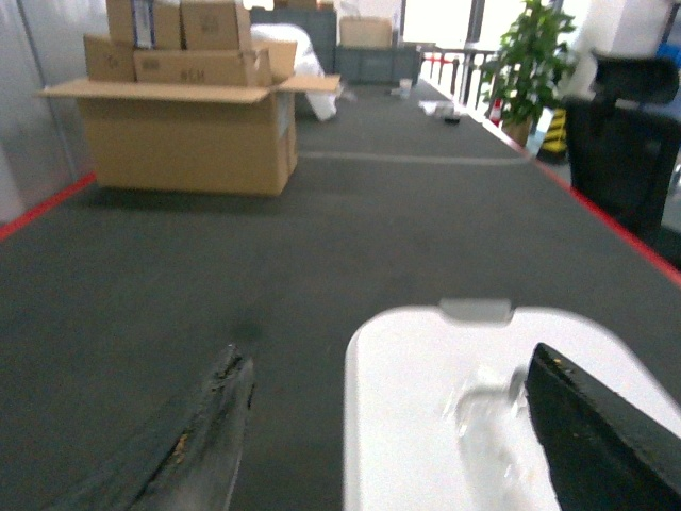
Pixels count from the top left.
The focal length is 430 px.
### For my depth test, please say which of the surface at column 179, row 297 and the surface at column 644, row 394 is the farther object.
surface at column 179, row 297

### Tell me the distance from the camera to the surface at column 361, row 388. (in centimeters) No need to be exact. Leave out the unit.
32

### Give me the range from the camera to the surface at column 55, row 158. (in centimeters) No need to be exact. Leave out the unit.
103

